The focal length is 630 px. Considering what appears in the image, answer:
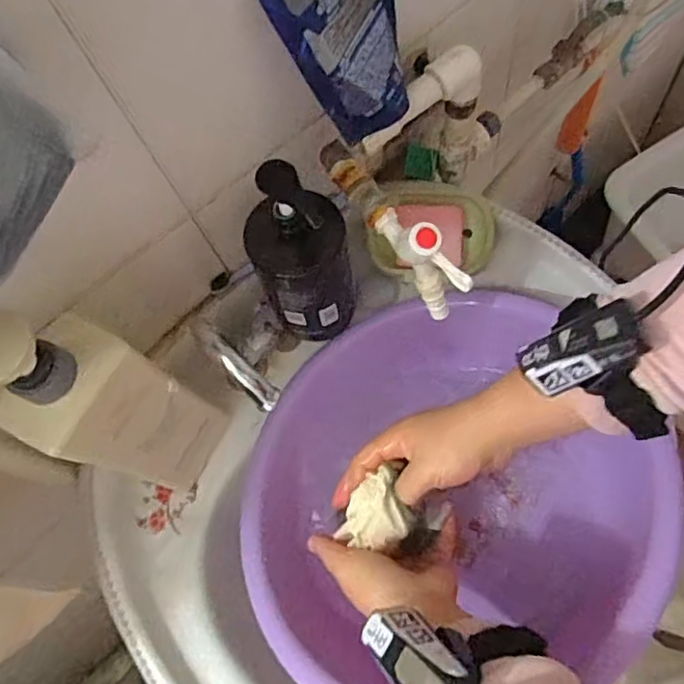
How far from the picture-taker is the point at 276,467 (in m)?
0.59

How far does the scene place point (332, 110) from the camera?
449 mm

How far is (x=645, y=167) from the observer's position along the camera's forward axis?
1.04 metres

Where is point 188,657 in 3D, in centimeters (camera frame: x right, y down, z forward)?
(-11.8, 24.4, 53.3)

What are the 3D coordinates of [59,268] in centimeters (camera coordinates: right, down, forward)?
(-19.6, -5.4, 45.2)

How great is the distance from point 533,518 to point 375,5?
1.463 feet

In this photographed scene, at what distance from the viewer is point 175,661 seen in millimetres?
530

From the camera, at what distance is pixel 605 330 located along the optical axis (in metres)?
0.34

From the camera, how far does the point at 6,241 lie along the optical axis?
10.43 inches

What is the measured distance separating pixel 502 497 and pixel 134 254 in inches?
14.87

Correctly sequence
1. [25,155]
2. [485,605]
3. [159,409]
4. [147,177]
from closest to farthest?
[25,155] → [147,177] → [159,409] → [485,605]

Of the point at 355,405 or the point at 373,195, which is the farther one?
the point at 355,405

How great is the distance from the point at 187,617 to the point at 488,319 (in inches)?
14.06

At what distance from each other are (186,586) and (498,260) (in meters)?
0.40

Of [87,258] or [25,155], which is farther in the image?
[87,258]

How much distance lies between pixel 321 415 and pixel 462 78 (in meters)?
0.33

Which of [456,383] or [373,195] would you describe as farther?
[456,383]

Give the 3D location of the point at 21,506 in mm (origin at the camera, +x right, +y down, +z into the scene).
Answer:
(-333, 168, 707)

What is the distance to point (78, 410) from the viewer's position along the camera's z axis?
408 mm

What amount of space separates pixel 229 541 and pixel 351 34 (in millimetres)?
436

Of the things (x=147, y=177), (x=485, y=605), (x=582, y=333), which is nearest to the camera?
(x=582, y=333)

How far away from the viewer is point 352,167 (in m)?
0.48

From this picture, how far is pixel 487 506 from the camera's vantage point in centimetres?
57.8
